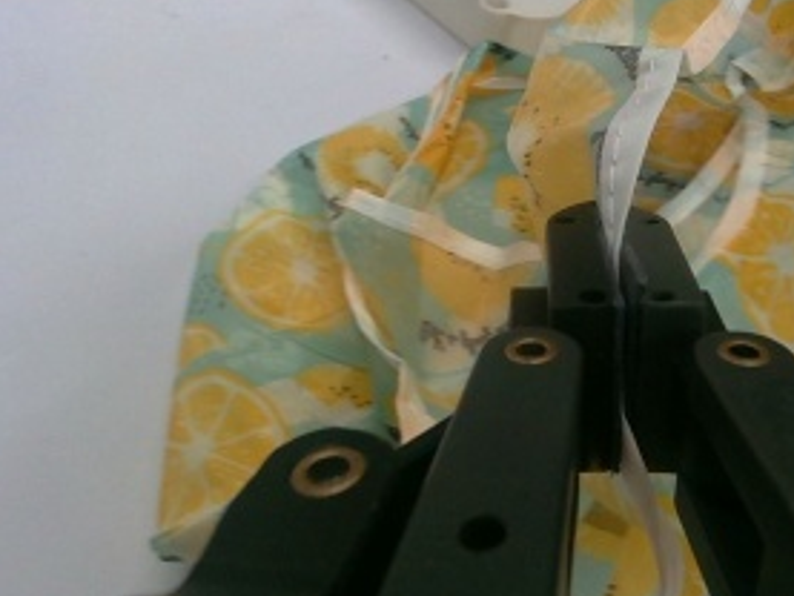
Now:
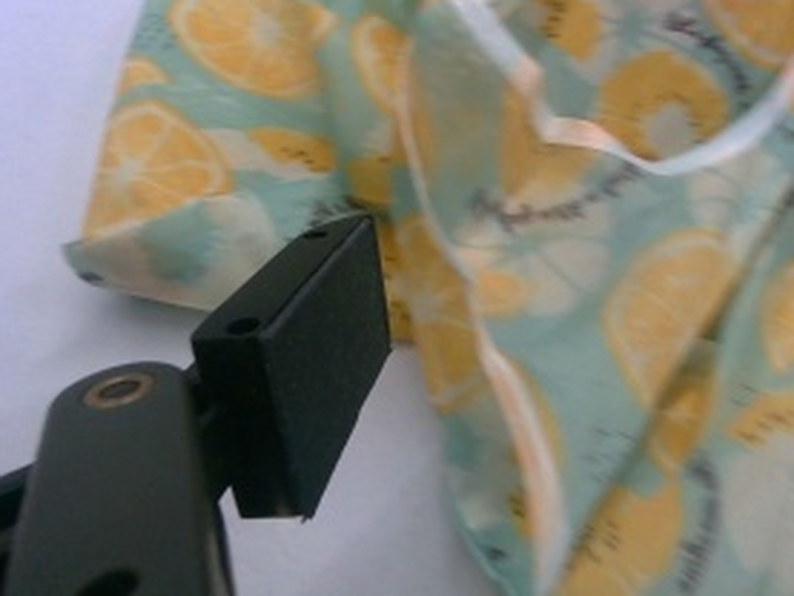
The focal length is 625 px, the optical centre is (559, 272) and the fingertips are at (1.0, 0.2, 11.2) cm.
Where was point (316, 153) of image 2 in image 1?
[358, 385]
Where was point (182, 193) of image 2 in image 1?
[249, 465]
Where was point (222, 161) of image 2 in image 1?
[280, 419]
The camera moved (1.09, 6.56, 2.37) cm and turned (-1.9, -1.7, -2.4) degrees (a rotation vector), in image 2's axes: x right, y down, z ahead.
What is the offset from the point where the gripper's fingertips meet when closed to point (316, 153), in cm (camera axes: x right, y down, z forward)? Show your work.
Match in image 1: (358, 385)
Lens distortion: small
Without the rotation = (358, 385) rotated by (1.9, 1.7, 2.4) degrees = (375, 355)
Disparity in y = 355 - 153 = 202 px
Pixels from centre = 355 - 272 = 83 px
Depth = (focal length * move down - pixels from centre * move ahead) / disparity = (625 * 6.56 - 83 * 2.37) / 202 = (4100 - 196.71) / 202 = 3903.29 / 202 = 19.3 cm
Right of the camera = (x - centre x) * depth / focal length = (316 - 559) * 19.3 / 625 = -7.5 cm
Down from the camera = (y - centre y) * depth / focal length = (153 - 272) * 19.3 / 625 = -3.7 cm
From the fingertips = (right, down, depth) - fingertips = (-7.5, -3.7, 19.3) - (1.0, 0.2, 11.2) = (-8.5, -3.9, 8.1) cm
Between the fingers? no
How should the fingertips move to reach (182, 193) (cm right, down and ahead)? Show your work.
Match in image 1: (249, 465)
Lens distortion: small
Without the rotation = (249, 465) rotated by (1.9, 1.7, 2.4) degrees = (267, 428)
Disparity in y = 428 - 193 = 235 px
Pixels from centre = 428 - 272 = 156 px
Depth = (focal length * move down - pixels from centre * move ahead) / disparity = (625 * 6.56 - 156 * 2.37) / 235 = (4100 - 369.72) / 235 = 3730.28 / 235 = 15.9 cm
Right of the camera = (x - centre x) * depth / focal length = (182 - 559) * 15.9 / 625 = -9.6 cm
Down from the camera = (y - centre y) * depth / focal length = (193 - 272) * 15.9 / 625 = -2.0 cm
From the fingertips = (right, down, depth) - fingertips = (-9.6, -2.0, 15.9) - (1.0, 0.2, 11.2) = (-10.6, -2.2, 4.7) cm
Between the fingers? no
